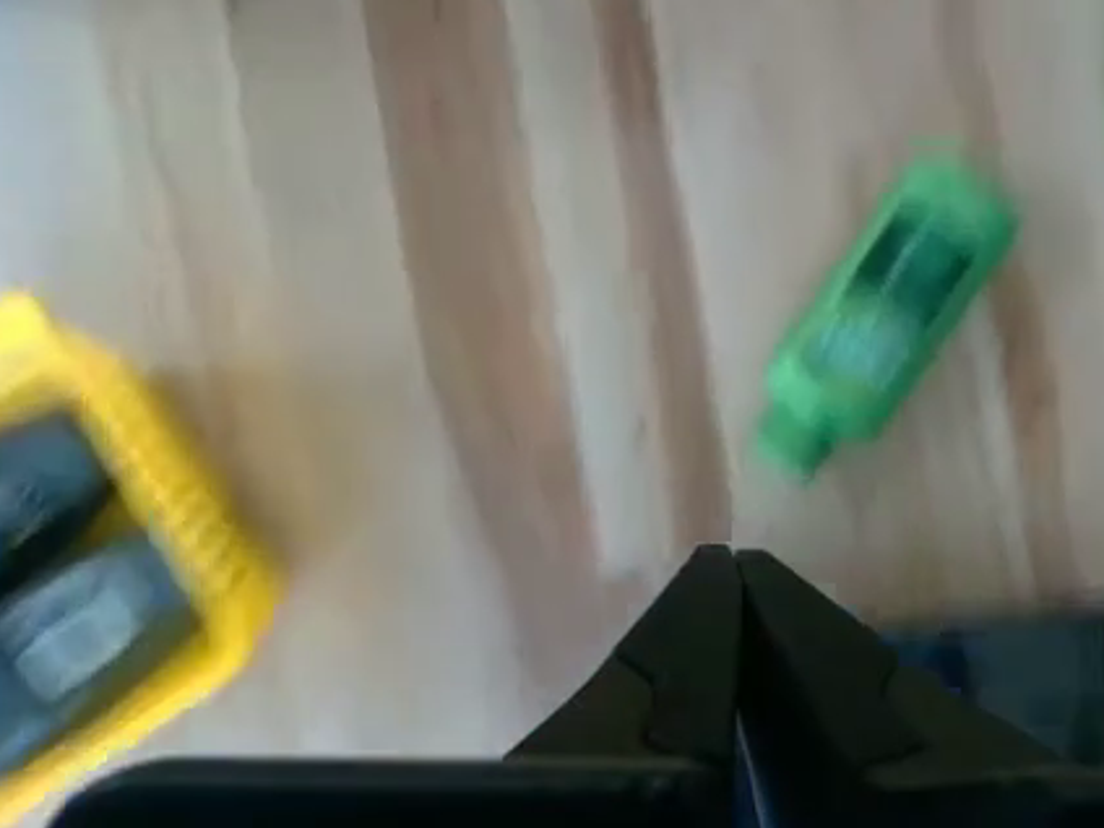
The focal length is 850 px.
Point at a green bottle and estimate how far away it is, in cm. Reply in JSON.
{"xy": [860, 347], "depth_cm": 23.5}
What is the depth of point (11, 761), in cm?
23.6
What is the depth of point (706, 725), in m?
0.063
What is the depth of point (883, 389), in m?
0.238
